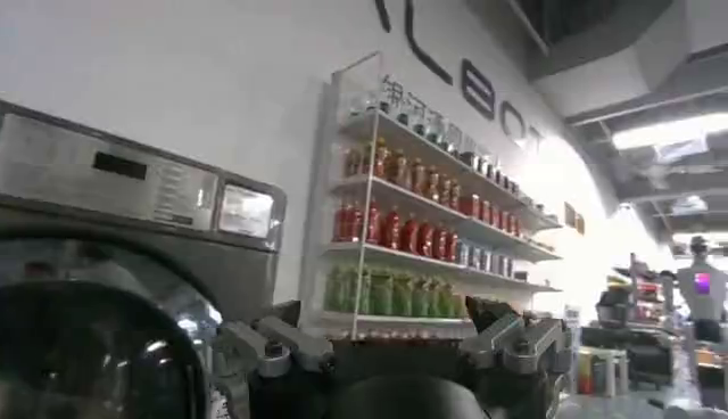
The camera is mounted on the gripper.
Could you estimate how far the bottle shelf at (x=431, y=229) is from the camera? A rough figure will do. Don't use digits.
seven feet

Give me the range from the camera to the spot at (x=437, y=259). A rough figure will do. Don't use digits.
seven feet

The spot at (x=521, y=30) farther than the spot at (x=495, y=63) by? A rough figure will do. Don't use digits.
two feet

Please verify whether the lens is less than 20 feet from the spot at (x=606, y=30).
yes

